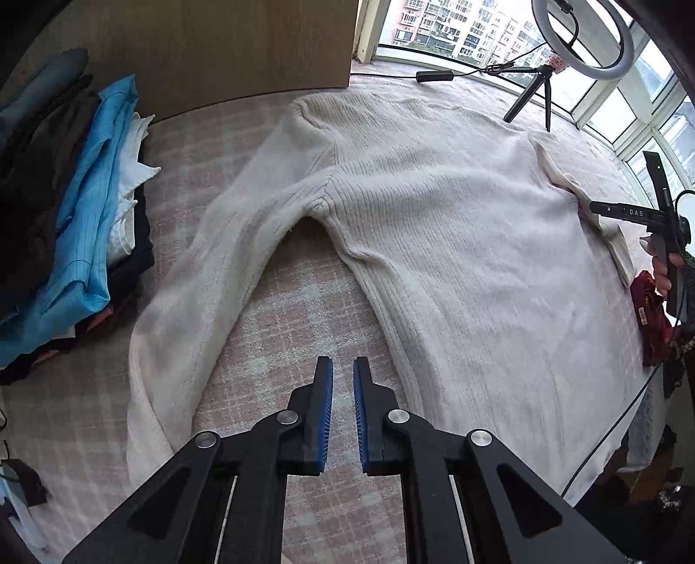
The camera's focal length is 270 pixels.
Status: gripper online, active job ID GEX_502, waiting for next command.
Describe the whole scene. A cream knitted sweater is spread out on a pale plaid surface, with a stack of folded clothes to the left. Dark gripper jaws reach in from the bottom, and a hand holds a black device at the right. A ring light on a small tripod stands near windows that look out on a tall building.
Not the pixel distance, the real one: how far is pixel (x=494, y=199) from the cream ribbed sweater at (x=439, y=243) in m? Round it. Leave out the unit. 0.12
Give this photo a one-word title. Laundry
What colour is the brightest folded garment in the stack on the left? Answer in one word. Blue
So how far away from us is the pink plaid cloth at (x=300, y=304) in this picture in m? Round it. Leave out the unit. 0.18
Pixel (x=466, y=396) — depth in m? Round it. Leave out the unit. 0.18
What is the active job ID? The active job ID is GEX_502.
